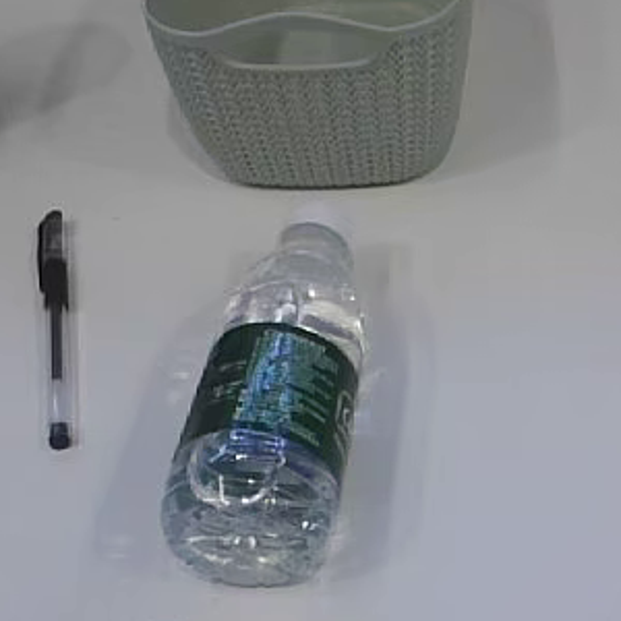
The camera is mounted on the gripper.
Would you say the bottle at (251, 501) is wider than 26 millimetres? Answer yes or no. Yes.
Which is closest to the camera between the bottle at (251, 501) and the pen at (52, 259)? bottle
